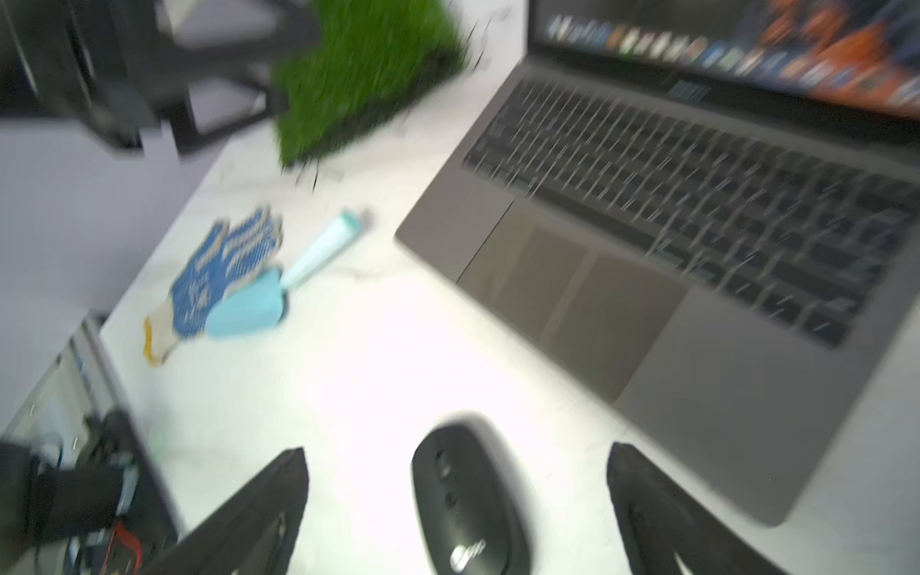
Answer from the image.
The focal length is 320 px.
Prompt: Which lateral side of the laptop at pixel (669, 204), as seen in the photo, are the fingertips on?
Response: left

Prompt: From the gripper, is the keyboard at pixel (787, 228) toward the right or left edge of the image?
Response: right

Prompt: Keeping the black mouse where it is, which way must the laptop be moved to reach it, right or left?
Response: left

Prompt: Which vertical image direction should the gripper follow to keep its distance from the black mouse?
Response: up

Prompt: can you tell me if the black mouse is down or up from the laptop in the picture?
Response: down

Prompt: If the robot picked up the black mouse and carried it over to the keyboard at pixel (787, 228), would it move up or down in the image?
Response: up

